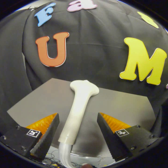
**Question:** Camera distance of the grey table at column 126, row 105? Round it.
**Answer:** 7in

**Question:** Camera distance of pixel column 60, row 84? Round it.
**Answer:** 10in

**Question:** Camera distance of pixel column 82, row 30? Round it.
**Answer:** 13in

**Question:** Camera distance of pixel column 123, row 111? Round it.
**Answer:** 6in

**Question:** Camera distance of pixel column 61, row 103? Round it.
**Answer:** 7in

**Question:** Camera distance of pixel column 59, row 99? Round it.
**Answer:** 8in

